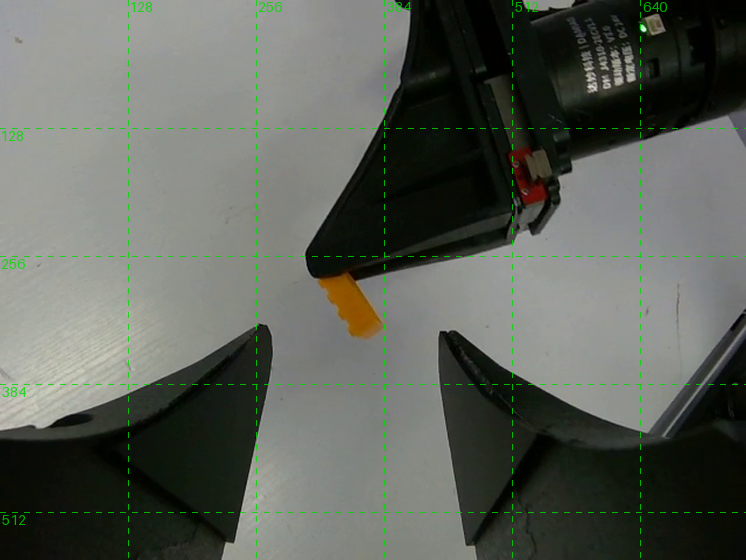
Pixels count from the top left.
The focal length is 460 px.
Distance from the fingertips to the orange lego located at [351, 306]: 3.9cm.
